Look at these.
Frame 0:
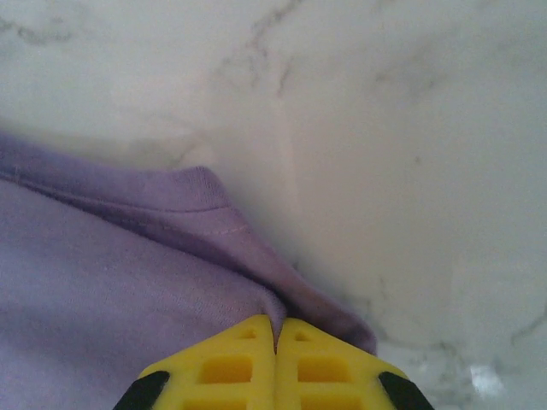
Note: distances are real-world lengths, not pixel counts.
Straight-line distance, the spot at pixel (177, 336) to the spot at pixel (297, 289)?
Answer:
Around 4.2 centimeters
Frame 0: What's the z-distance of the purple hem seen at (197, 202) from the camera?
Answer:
Around 9.7 centimeters
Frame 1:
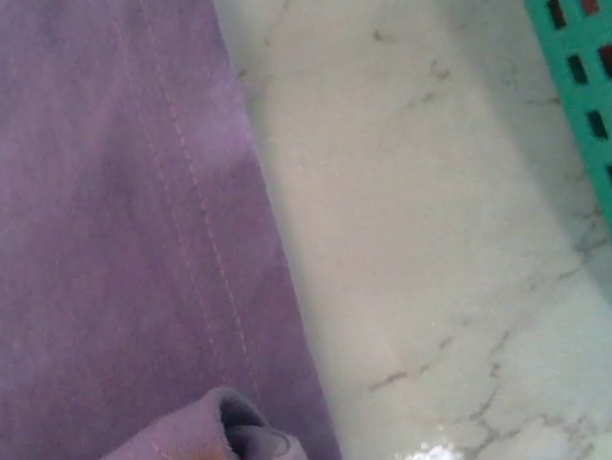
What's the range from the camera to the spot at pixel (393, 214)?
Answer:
Around 13.2 centimeters
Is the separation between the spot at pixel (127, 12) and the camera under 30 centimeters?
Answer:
Yes
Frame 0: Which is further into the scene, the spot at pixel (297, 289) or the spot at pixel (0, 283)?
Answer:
The spot at pixel (0, 283)
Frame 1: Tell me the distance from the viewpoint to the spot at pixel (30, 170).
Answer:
Around 11.9 centimeters
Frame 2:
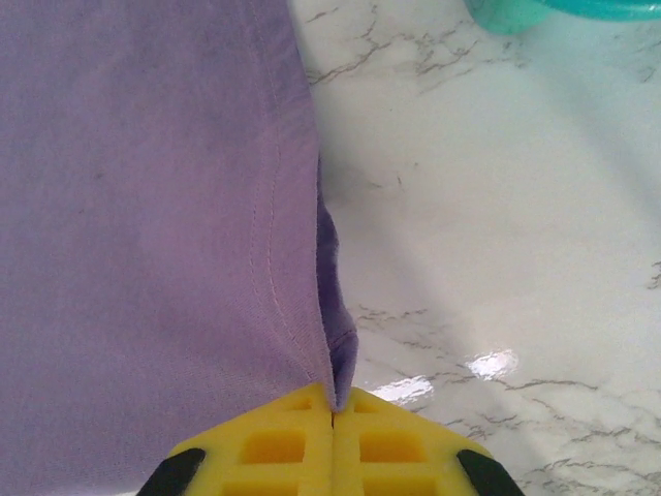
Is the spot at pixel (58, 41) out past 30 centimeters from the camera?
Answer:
No
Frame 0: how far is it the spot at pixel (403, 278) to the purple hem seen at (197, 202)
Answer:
Around 6.1 centimeters
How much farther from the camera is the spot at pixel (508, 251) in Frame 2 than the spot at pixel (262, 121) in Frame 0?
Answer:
8.0 centimeters
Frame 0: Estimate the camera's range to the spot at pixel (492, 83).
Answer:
Around 7.8 centimeters
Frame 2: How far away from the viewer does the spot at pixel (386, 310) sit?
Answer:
Around 17.9 centimeters
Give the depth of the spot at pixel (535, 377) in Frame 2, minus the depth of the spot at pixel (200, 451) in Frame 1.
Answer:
7.3 centimeters
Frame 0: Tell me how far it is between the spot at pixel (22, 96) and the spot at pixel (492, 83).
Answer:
Around 13.8 centimeters
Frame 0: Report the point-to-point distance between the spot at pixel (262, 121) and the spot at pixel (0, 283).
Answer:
Around 10.9 centimeters
